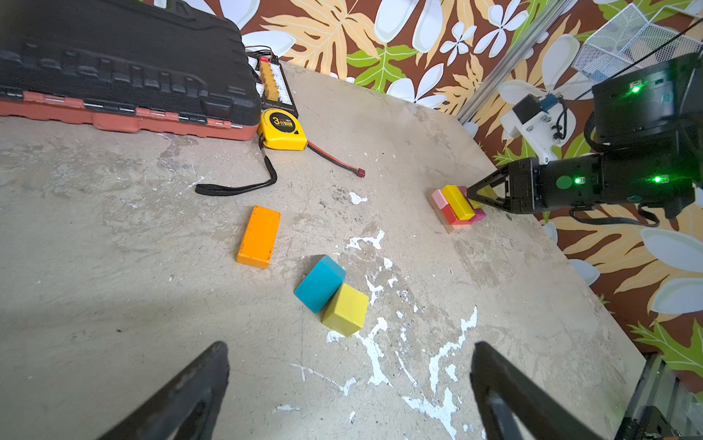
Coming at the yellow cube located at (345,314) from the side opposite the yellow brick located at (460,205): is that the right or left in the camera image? Left.
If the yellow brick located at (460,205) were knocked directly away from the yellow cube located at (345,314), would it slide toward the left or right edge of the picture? Right.
